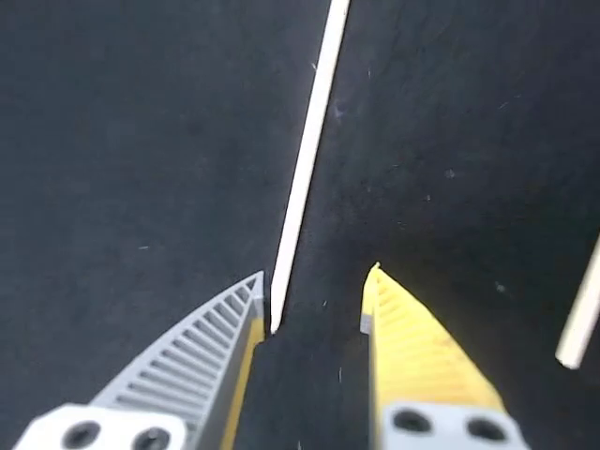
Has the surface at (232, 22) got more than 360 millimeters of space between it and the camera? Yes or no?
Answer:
No.
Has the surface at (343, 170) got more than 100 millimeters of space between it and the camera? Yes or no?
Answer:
Yes.
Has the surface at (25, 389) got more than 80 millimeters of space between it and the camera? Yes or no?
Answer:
Yes.
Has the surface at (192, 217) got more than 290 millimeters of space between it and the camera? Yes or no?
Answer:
No.
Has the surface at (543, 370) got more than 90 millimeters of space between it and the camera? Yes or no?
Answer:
Yes.
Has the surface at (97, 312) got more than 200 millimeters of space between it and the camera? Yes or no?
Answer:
No.
